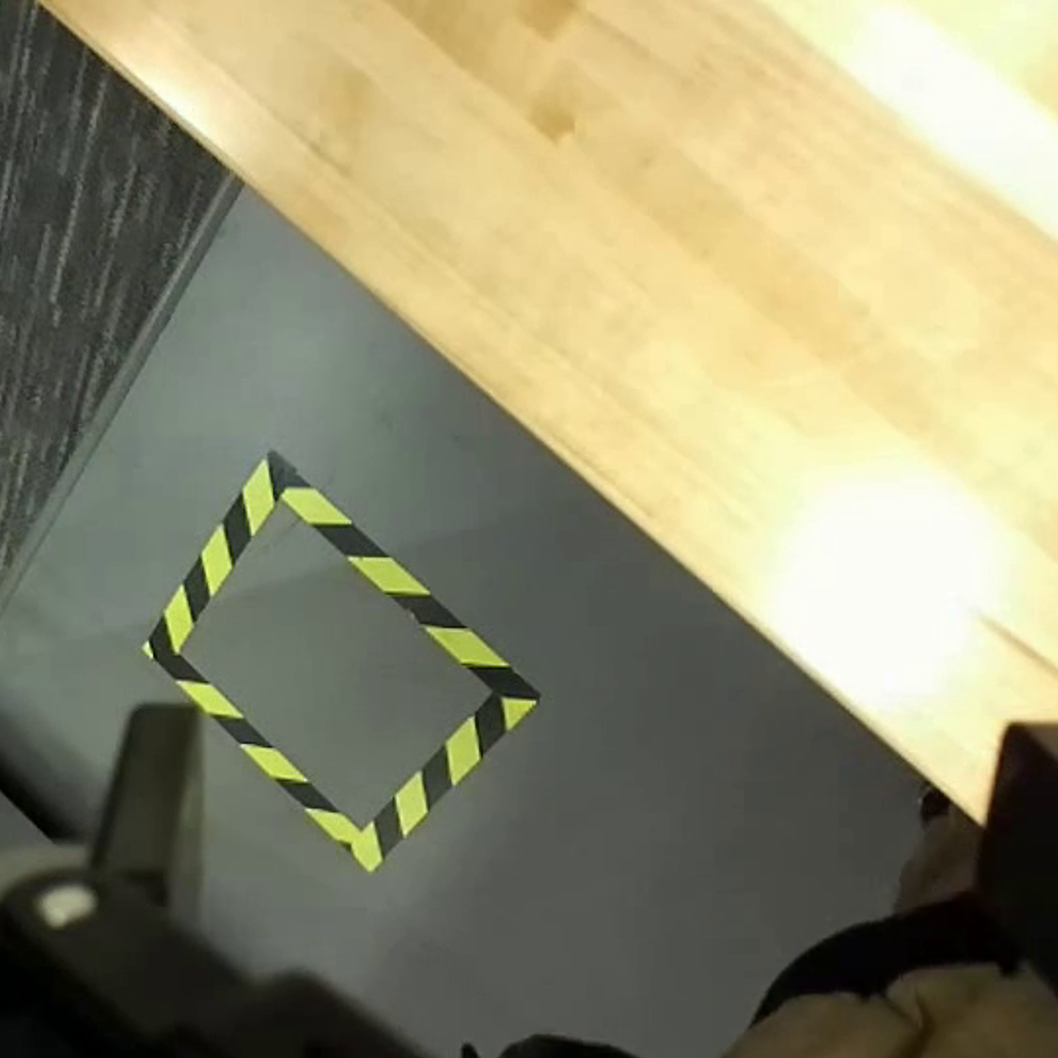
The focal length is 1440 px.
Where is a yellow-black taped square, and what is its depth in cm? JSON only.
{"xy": [424, 601], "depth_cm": 192.1}
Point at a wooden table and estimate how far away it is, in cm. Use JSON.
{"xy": [650, 197], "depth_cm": 51.8}
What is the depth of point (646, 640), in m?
1.76
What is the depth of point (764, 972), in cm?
190.3
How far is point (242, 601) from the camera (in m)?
2.12
